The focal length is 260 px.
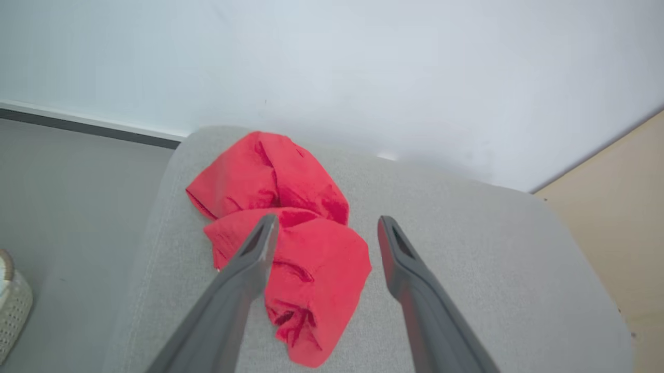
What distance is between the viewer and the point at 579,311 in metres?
0.459

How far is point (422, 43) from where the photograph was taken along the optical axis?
1.737ft

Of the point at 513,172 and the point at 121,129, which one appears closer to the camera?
the point at 121,129

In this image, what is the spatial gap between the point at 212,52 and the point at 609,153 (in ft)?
3.467

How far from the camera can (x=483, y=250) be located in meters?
0.473

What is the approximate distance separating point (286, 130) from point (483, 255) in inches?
22.16

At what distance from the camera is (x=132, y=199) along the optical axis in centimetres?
56.6

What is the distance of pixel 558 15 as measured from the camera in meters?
0.471

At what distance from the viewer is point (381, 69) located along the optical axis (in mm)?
574

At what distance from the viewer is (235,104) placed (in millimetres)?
648

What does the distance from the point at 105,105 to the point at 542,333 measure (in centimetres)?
108.0

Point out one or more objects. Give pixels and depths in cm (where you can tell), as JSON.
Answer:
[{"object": "large light-grey woven upholstered seat", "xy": [466, 232], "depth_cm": 48.5}, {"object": "crumpled bright red fabric clothing", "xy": [274, 182]}]

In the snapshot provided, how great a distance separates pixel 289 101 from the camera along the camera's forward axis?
642 mm

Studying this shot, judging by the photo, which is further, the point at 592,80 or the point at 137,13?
the point at 592,80

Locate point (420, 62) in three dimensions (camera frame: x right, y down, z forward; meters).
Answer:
(0.202, -0.322, 0.560)

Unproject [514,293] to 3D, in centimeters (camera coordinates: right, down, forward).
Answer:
(32.5, 15.2, 43.8)

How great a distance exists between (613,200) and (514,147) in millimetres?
283

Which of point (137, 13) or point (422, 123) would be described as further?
point (422, 123)
